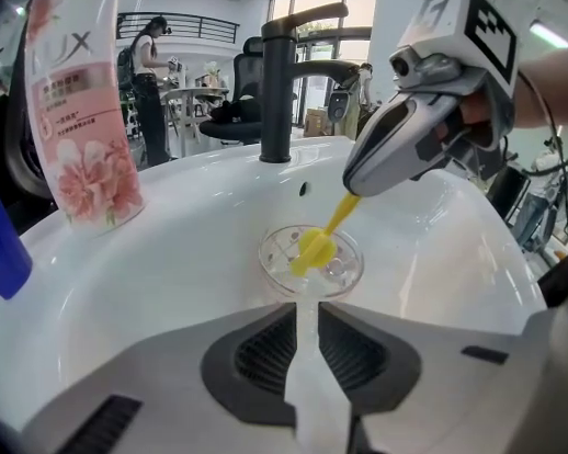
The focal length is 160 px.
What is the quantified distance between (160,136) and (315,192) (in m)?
2.242

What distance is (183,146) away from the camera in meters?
1.530

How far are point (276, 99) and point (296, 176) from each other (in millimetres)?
98

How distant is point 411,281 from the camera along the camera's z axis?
0.674ft

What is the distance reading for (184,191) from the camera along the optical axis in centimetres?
14.4

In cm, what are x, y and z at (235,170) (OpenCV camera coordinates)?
(-5.8, -6.6, 18.6)

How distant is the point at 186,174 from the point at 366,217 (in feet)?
1.082

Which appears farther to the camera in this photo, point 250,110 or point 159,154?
point 159,154

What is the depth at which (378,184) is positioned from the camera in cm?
11.4

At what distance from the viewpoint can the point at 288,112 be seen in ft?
0.594

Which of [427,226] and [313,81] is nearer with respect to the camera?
[427,226]

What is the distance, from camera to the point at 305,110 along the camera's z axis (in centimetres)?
364.9

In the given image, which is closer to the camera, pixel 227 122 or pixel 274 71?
pixel 274 71

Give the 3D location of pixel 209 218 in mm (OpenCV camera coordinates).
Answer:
(-62, -6, 133)

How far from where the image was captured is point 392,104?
0.377ft

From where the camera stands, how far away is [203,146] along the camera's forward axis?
2.081 meters

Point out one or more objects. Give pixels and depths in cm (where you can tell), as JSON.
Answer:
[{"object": "white sink basin", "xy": [171, 268], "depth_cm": 11.0}, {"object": "clear plastic cup", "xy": [280, 268]}, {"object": "yellow brush", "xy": [314, 248], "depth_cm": 16.3}]

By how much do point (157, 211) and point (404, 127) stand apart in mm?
201
